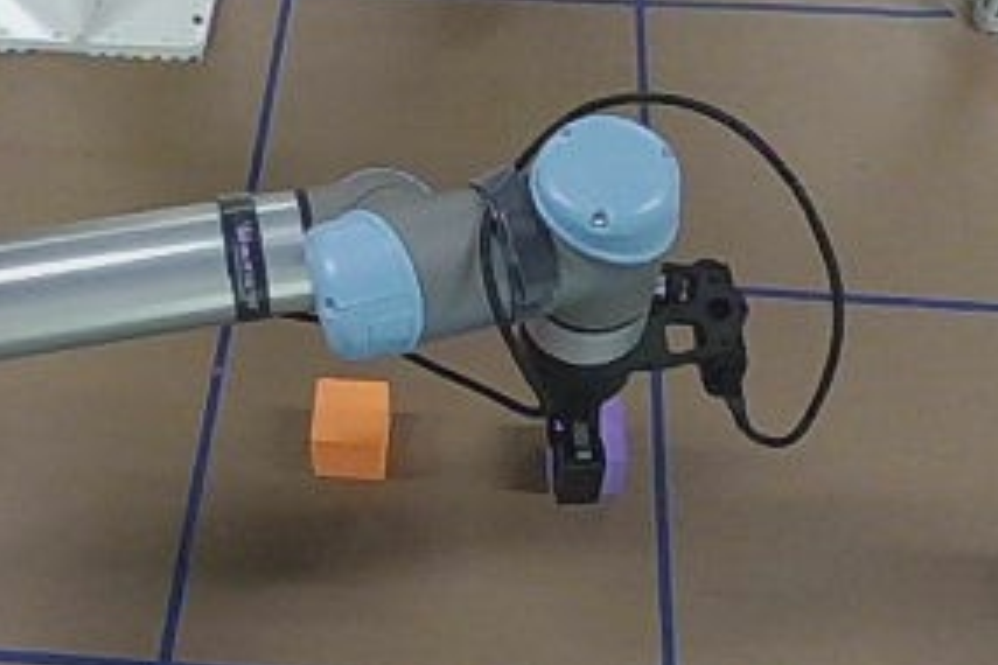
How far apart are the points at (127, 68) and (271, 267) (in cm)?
71.6
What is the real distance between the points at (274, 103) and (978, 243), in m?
0.721
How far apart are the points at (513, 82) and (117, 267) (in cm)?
73.4
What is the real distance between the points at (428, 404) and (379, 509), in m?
0.112
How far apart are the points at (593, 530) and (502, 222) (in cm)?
50.7
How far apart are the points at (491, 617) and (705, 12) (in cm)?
76.0
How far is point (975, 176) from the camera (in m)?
1.314
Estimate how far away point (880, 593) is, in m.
1.059
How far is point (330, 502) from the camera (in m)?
1.103
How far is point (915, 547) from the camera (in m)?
1.084
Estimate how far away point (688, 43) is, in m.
1.428
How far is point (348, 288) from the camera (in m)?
0.643
